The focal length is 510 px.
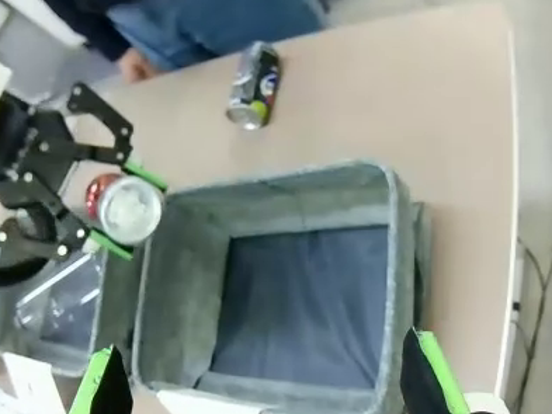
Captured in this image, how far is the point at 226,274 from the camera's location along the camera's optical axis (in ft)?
1.961

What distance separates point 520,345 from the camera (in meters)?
1.163

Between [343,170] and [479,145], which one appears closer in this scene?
[343,170]

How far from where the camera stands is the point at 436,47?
58.1 centimetres

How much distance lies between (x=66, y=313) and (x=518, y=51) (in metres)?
1.523

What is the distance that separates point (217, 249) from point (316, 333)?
0.165m

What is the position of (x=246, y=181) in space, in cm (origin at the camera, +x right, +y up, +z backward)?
(-2.8, 2.4, -49.3)

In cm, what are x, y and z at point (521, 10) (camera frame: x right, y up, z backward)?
(85.7, 68.8, -155.3)

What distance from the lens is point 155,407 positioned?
0.581m

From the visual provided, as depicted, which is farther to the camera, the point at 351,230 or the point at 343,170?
the point at 351,230

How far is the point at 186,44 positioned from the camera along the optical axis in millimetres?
948

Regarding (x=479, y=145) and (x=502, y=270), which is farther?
(x=479, y=145)

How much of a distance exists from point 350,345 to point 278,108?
33.8cm

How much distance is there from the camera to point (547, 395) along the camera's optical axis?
107.3cm

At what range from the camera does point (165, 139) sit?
785 millimetres

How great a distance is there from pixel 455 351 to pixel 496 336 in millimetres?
40

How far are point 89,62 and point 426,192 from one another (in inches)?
119.58

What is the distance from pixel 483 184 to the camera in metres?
0.481

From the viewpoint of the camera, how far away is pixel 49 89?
3281mm

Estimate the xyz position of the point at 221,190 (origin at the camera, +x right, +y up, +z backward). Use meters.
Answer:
(-0.056, 0.017, -0.522)

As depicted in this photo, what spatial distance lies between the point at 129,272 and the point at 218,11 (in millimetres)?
516

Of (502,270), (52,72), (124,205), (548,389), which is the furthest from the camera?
(52,72)

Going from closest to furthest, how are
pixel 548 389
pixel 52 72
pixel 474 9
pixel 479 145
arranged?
1. pixel 479 145
2. pixel 474 9
3. pixel 548 389
4. pixel 52 72
